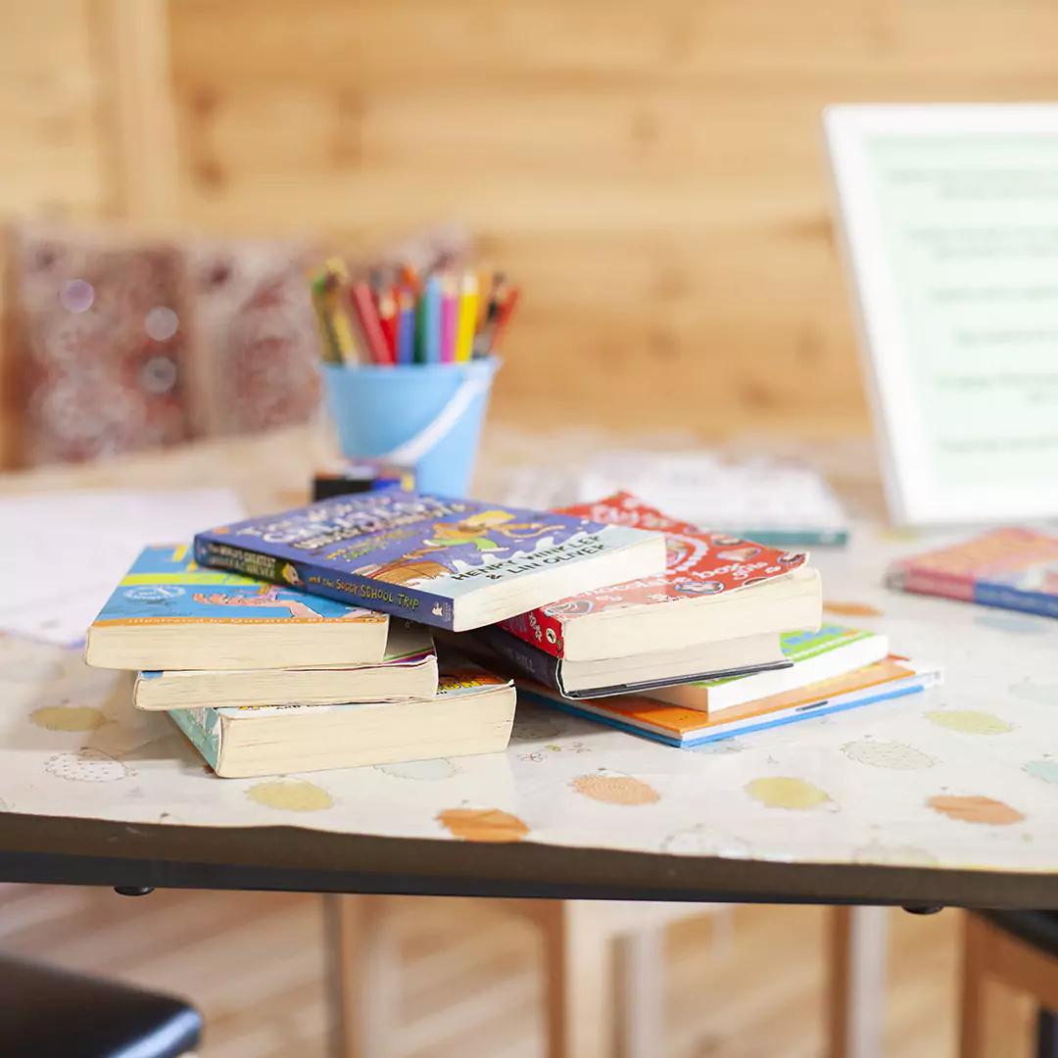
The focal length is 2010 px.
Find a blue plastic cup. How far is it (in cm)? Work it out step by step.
Pixel: (412, 415)
Edge pixels: (328, 397), (480, 433)
Span in pixels = √((480 - 328)² + (433 - 397)²) = 156 px
Actual span ≈ 9.7 cm
Distance = focal length × actual span / span in pixels = 2010 × 9.7 / 156 = 125.0 cm
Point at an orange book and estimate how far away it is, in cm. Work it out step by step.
Pixel: (750, 712)
Edge pixels: (521, 690), (940, 680)
Span in pixels = √((940 - 521)² + (690 - 680)²) = 419 px
Actual span ≈ 18.5 cm
Distance = focal length × actual span / span in pixels = 2010 × 18.5 / 419 = 88.7 cm
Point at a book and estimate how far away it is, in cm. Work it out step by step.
Pixel: (433, 555)
Edge pixels: (195, 546), (661, 562)
Span in pixels = √((661 - 195)² + (562 - 546)²) = 466 px
Actual span ≈ 20.8 cm
Distance = focal length × actual span / span in pixels = 2010 × 20.8 / 466 = 89.7 cm
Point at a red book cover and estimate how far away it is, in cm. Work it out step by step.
Pixel: (674, 585)
Edge pixels: (501, 623), (805, 555)
Span in pixels = √((805 - 501)² + (623 - 555)²) = 312 px
Actual span ≈ 14.0 cm
Distance = focal length × actual span / span in pixels = 2010 × 14.0 / 312 = 90.2 cm
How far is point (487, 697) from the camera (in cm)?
85.0
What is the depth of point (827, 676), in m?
0.908
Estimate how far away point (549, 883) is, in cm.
78.6
